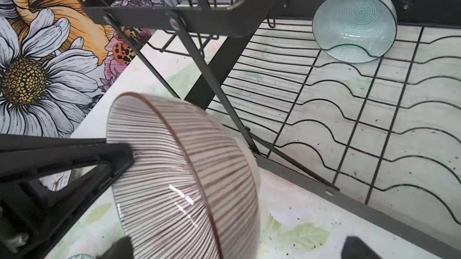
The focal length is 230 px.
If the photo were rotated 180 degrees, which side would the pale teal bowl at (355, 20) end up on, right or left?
left

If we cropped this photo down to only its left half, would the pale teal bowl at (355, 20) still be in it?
no

